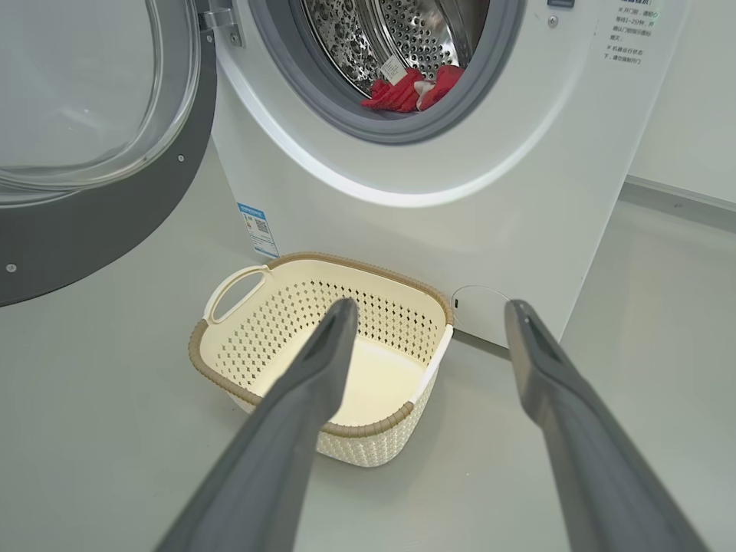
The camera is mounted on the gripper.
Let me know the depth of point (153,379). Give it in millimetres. Roughly 577 millimetres
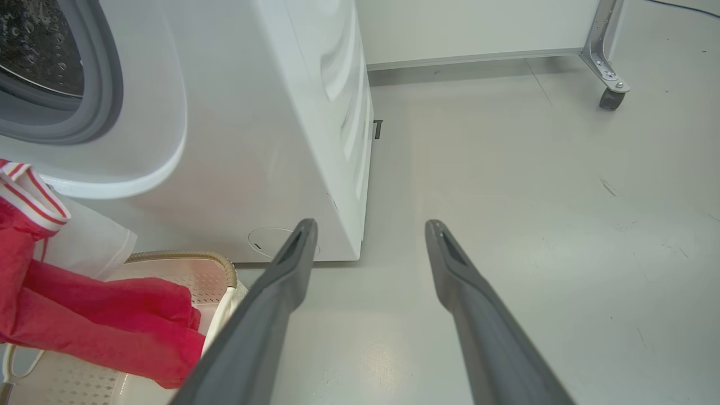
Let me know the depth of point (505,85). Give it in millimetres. Roughly 733 millimetres
